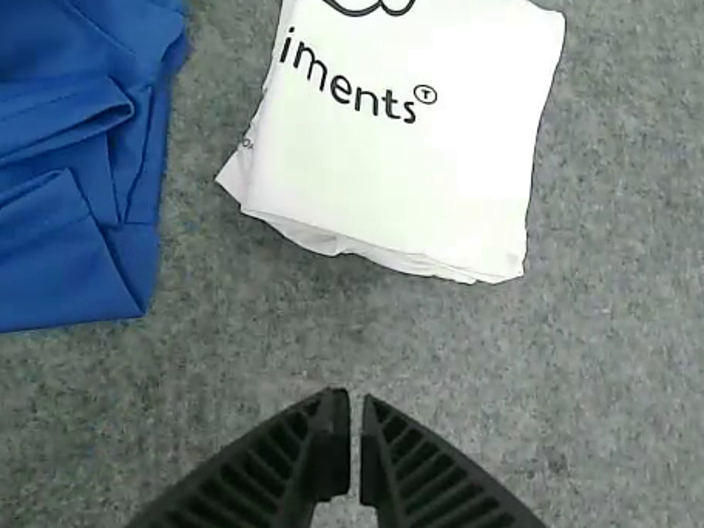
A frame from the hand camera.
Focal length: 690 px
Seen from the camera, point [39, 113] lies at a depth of 26.1 cm.
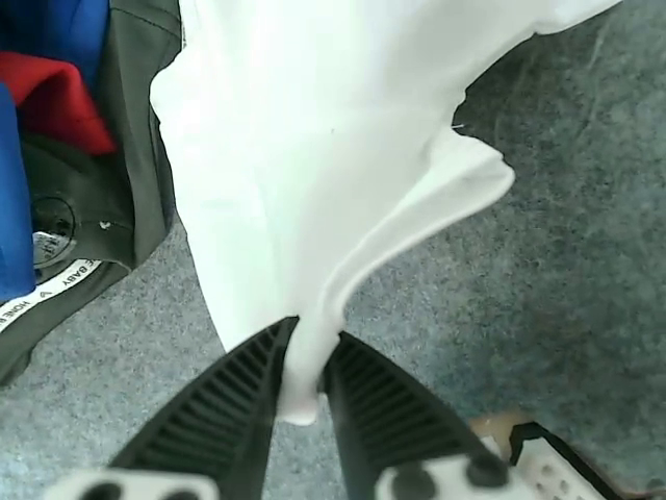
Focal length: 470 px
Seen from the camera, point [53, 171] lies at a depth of 18.7 cm.
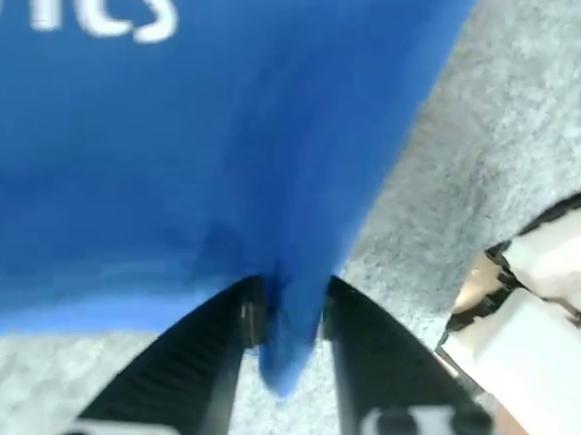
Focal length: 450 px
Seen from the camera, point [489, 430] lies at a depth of 7.4 cm.
